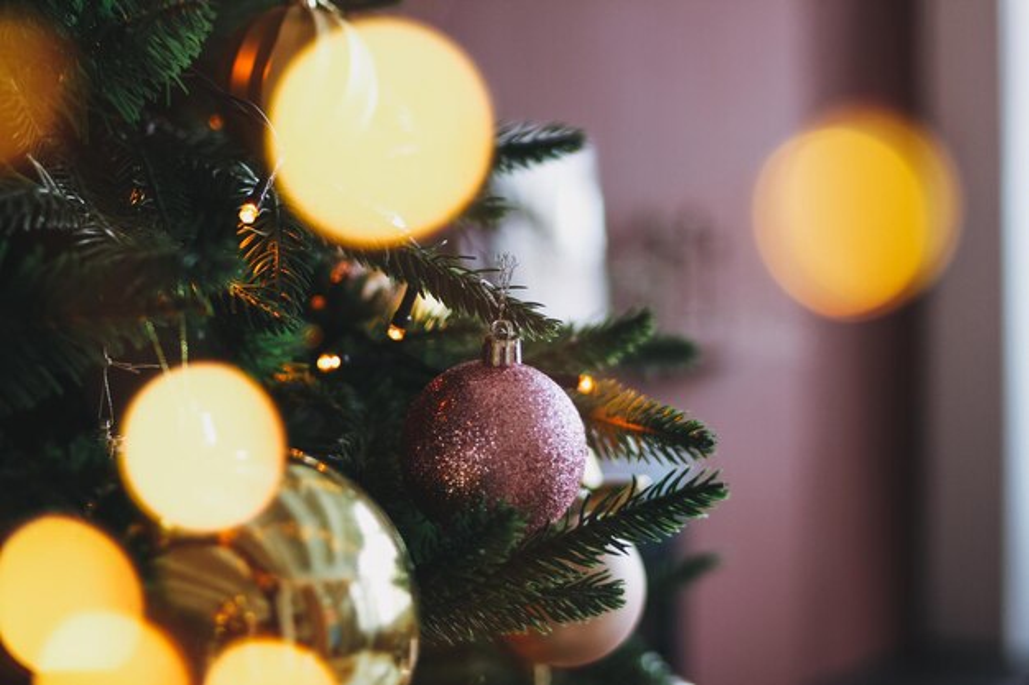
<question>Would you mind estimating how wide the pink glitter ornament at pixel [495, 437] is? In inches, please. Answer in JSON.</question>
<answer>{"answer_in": 2.3}</answer>
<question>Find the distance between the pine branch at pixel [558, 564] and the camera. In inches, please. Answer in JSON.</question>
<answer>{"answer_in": 22.8}</answer>
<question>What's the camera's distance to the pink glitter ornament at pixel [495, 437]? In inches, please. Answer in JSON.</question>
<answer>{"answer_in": 22.8}</answer>
